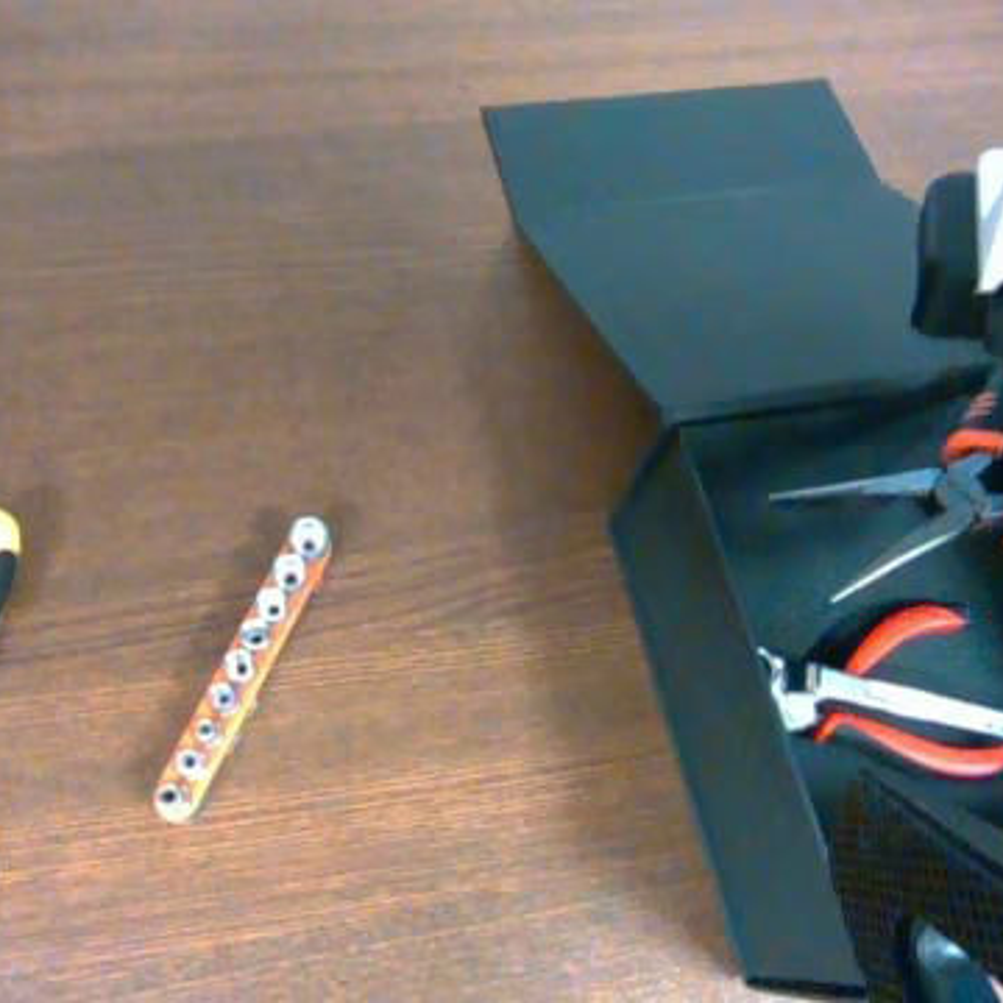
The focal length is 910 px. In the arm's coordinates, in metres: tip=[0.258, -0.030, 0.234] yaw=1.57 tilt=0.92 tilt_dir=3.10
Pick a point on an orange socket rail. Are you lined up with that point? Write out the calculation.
Orange socket rail: at (296, 569)
Going straight down, the gripper lands at: (374, 910)
Error right in the image ~ -0.033 m
Error up in the image ~ 0.118 m
Image right, in the arm's axes = (cos(yaw), sin(yaw)) = (cos(1.57), sin(1.57)) = (0.001, 1.000)
Image up, in the arm's axes = (-sin(yaw), cos(yaw)) = (-1.000, 0.001)
Move = error right * image right + error up * image up = -0.033 * (0.001, 1.000) + 0.118 * (-1.000, 0.001) = (-0.118, -0.033) m
Goal = tip + move = (0.258, -0.030) + (-0.118, -0.033) = (0.140, -0.063) m
Length of the move = sqrt((-0.118)**2 + (-0.033)**2) = 0.123 m
Lined up (within 0.02 m)? 0.123 >= 0.02, so no
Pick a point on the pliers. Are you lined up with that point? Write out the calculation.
Pliers: at (812, 683)
Going straight down, the gripper lands at: (374, 910)
Error right in the image ~ 0.164 m
Error up in the image ~ 0.080 m
Image right, in the arm's axes = (cos(yaw), sin(yaw)) = (cos(1.57), sin(1.57)) = (0.001, 1.000)
Image up, in the arm's axes = (-sin(yaw), cos(yaw)) = (-1.000, 0.001)
Move = error right * image right + error up * image up = 0.164 * (0.001, 1.000) + 0.080 * (-1.000, 0.001) = (-0.080, 0.164) m
Goal = tip + move = (0.258, -0.030) + (-0.080, 0.164) = (0.178, 0.134) m
Length of the move = sqrt((-0.080)**2 + 0.164**2) = 0.182 m
Lined up (within 0.02 m)? 0.182 >= 0.02, so no
